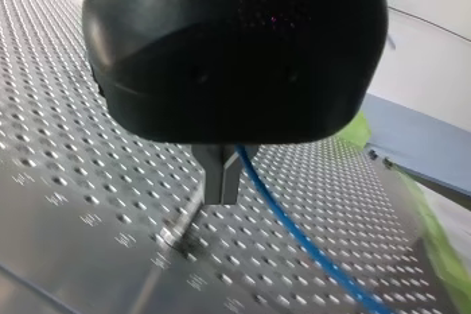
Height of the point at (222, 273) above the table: 0.0 inches.
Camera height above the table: 4.3 inches.
